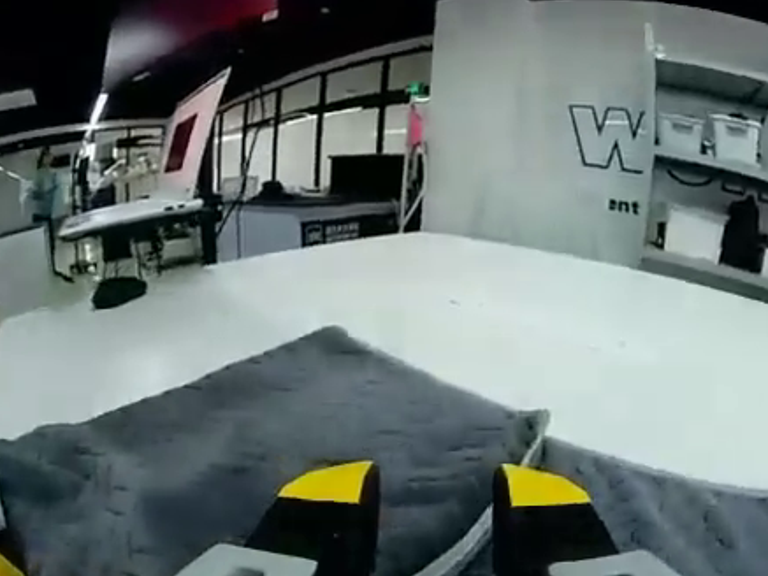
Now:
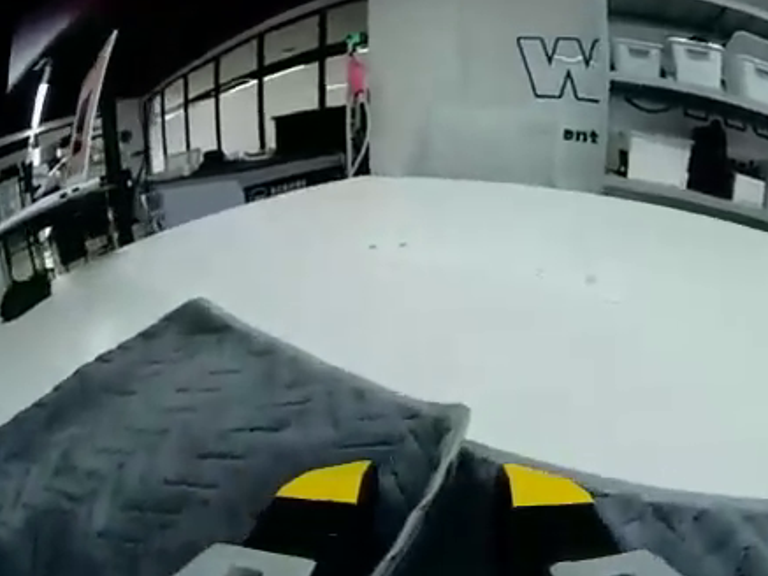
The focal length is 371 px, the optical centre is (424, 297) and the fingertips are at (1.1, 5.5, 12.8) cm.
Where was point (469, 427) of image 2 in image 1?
[543, 425]
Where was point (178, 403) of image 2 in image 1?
[339, 399]
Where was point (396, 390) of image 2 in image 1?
[493, 402]
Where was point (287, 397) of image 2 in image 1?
[423, 401]
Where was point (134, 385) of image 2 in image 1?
[291, 385]
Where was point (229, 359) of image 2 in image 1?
[373, 374]
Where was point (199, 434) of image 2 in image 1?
[353, 427]
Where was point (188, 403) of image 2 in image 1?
[348, 399]
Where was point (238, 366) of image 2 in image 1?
[383, 380]
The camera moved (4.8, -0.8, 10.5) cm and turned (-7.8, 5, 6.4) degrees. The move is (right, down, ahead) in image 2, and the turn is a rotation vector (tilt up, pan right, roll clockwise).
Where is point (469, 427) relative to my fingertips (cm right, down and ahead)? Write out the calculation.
In image 1: (543, 425)
Lens distortion: too large to triangulate
Estimated depth ≈ 15.7 cm
Right of the camera ≈ 2.0 cm
Down from the camera ≈ 5.8 cm
Offset = (right, down, depth) − fingertips = (2.0, 5.8, 15.7) − (1.1, 5.5, 12.8) = (0.9, 0.3, 2.9) cm
Between the fingers? no
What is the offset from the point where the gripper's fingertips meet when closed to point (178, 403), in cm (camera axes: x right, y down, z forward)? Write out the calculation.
In image 1: (339, 399)
Lens distortion: too large to triangulate
Estimated depth ≈ 14.9 cm
Right of the camera ≈ -12.2 cm
Down from the camera ≈ 5.2 cm
Offset = (right, down, depth) − fingertips = (-12.2, 5.2, 14.9) − (1.1, 5.5, 12.8) = (-13.3, -0.3, 2.1) cm
Between the fingers? no
